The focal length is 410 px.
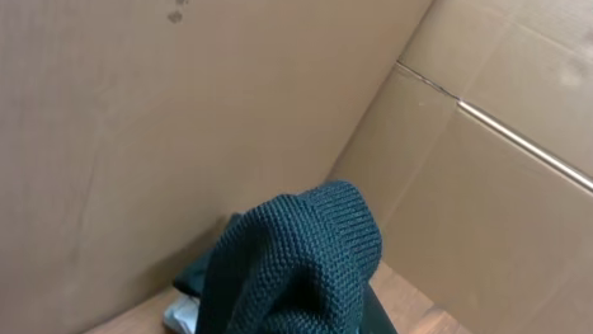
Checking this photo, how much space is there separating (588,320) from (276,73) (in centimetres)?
79.9

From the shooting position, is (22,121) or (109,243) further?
(109,243)

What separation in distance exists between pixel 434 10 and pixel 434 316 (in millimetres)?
724

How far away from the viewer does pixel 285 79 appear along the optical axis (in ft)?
2.09

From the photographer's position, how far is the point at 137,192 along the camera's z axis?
565 mm

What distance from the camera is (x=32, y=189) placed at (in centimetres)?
43.9

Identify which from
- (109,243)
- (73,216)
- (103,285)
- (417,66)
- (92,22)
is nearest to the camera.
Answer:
(92,22)

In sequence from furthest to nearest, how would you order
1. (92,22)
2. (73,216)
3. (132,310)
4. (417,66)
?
(417,66)
(132,310)
(73,216)
(92,22)

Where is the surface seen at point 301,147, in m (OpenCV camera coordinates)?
(0.013, -0.040, 0.850)

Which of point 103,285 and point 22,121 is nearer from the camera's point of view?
point 22,121

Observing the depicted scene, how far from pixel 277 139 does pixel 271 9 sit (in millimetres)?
281

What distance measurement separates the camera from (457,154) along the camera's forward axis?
0.90m

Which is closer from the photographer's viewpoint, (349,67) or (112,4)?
(112,4)

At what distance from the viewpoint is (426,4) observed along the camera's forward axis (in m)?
0.83

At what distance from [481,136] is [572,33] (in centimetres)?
26.0

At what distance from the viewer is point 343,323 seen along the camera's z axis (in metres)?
0.07

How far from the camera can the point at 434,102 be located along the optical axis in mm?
903

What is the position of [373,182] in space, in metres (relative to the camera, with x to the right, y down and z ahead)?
(0.202, 0.039, 1.054)

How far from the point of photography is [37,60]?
1.154ft

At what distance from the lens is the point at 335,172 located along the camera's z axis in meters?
1.12

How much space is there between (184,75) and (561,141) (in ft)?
2.32

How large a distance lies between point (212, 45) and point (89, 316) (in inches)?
19.08

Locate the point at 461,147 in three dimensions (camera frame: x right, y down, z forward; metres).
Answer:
(0.369, -0.042, 0.888)
